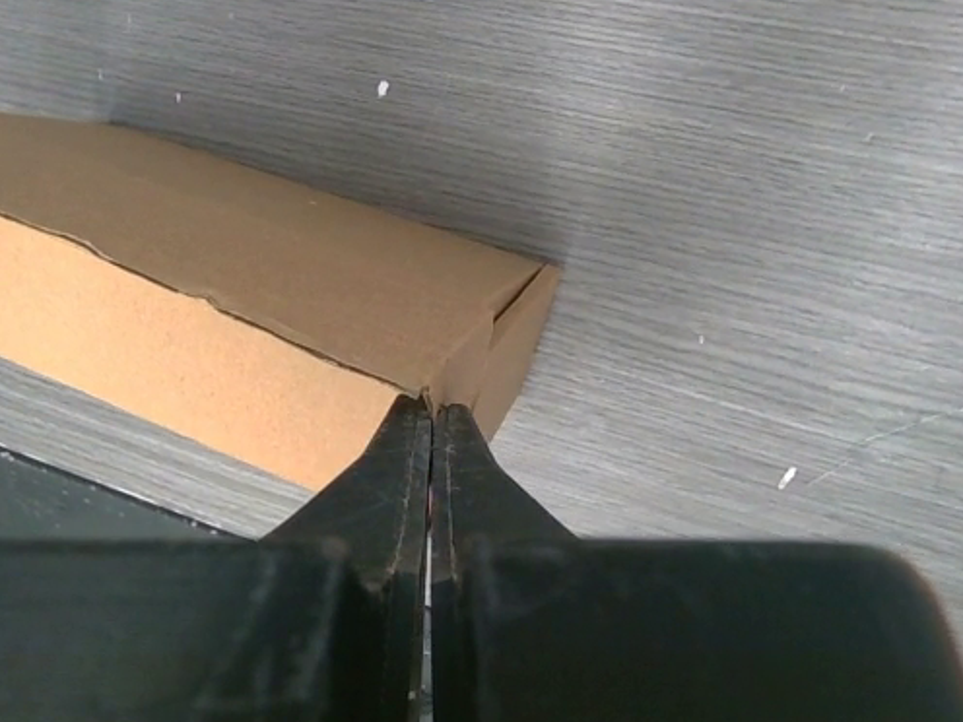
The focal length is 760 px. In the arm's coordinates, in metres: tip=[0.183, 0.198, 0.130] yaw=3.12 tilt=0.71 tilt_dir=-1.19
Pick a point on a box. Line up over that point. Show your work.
Box: at (251, 309)
Spot straight below the gripper: (486, 365)
Error right in the image ≈ -0.034 m
Error up in the image ≈ 0.020 m
Image right, in the arm's axes = (cos(yaw), sin(yaw)) = (cos(3.12), sin(3.12)) = (-1.000, 0.022)
Image up, in the arm's axes = (-sin(yaw), cos(yaw)) = (-0.022, -1.000)
Move = error right × image right + error up × image up = -0.034 × (-1.000, 0.022) + 0.020 × (-0.022, -1.000) = (0.034, -0.021) m
New position = tip + move = (0.183, 0.198) + (0.034, -0.021) = (0.217, 0.177) m
Length of the move = √(0.034² + (-0.021)²) = 0.040 m
Lined up before the move (within 0.02 m)? 0.040 ≥ 0.02, so no
